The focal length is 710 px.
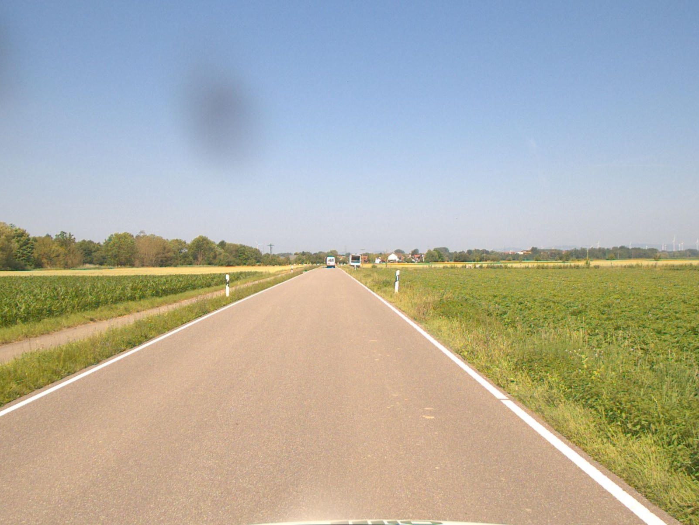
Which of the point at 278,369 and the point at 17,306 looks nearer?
the point at 278,369

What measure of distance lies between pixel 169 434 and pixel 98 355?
5.89 m

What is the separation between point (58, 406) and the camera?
7971mm

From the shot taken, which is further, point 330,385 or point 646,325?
point 646,325

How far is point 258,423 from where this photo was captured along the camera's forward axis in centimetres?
674

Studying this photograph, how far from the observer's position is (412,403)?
7584 millimetres

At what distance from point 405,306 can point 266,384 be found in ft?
45.0

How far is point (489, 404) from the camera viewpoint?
757 cm

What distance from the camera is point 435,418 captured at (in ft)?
22.5

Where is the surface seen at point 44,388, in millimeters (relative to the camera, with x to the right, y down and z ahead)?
(-3936, 1554, 9121)

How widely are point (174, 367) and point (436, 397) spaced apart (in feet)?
14.3

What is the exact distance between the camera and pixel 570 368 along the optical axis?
27.8 ft

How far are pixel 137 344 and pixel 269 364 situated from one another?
4.45 metres

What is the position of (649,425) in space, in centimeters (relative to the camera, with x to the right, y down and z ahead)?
(249, 128, 586)

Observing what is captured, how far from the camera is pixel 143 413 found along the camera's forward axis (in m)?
7.38

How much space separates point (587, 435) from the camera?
20.1 feet

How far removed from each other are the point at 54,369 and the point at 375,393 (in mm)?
4788

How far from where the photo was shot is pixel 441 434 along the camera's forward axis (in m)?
6.31

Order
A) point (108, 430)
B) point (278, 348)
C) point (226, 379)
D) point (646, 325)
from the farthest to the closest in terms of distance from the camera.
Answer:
point (646, 325)
point (278, 348)
point (226, 379)
point (108, 430)

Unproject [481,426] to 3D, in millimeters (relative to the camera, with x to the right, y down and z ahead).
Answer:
(1213, 1436, 6476)

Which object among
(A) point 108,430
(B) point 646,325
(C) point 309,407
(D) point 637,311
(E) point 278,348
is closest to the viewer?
(A) point 108,430

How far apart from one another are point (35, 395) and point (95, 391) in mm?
789

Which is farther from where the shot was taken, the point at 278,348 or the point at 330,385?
the point at 278,348
